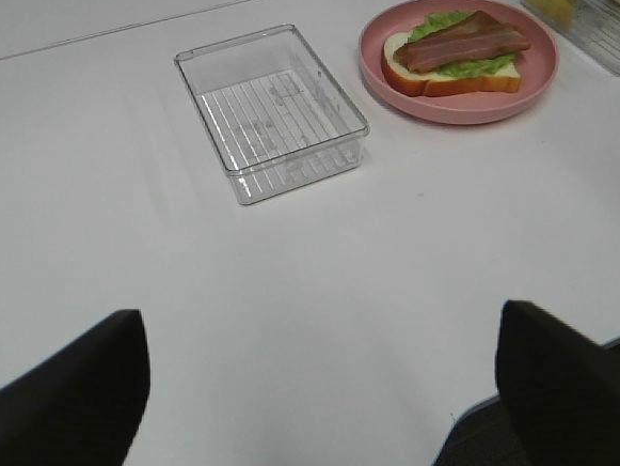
Say the depth of the point at (171, 34).
approximately 0.641 meters
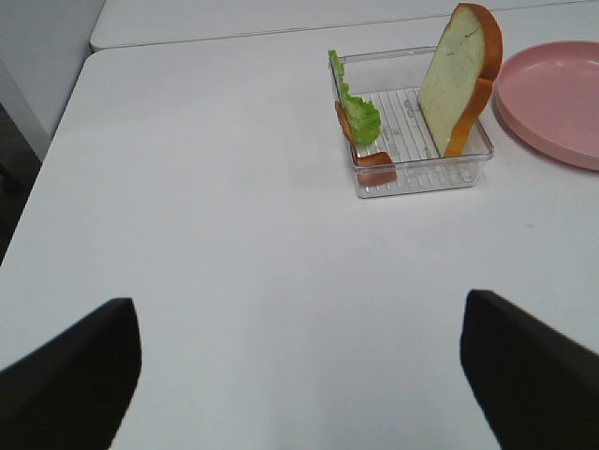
Say the depth of the point at (35, 103).
approximately 0.546 meters
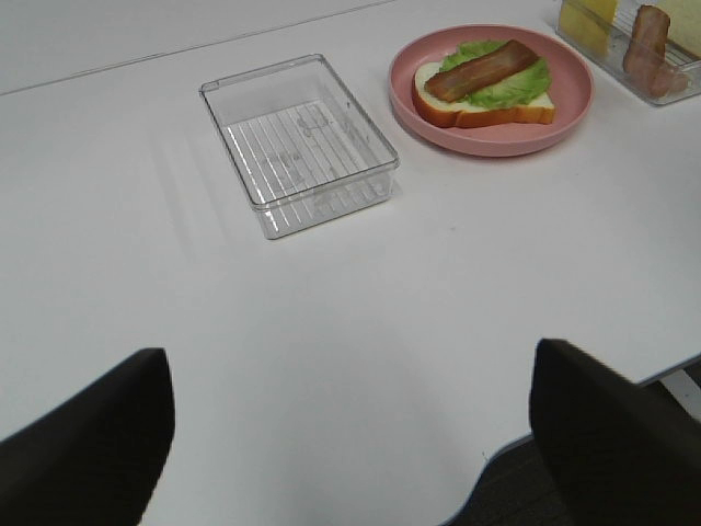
Say the depth of the point at (79, 68).
approximately 0.652 meters
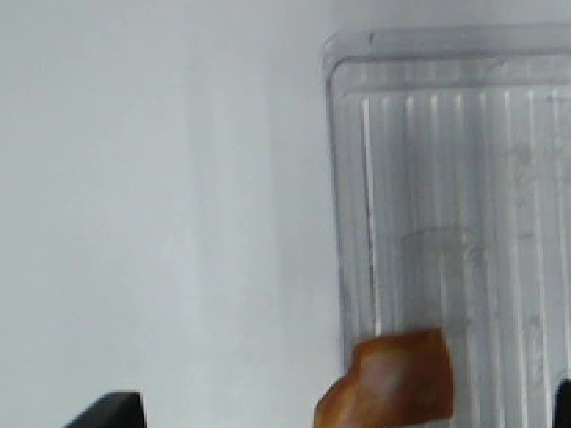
Say the depth of the point at (16, 121).
approximately 0.365 meters
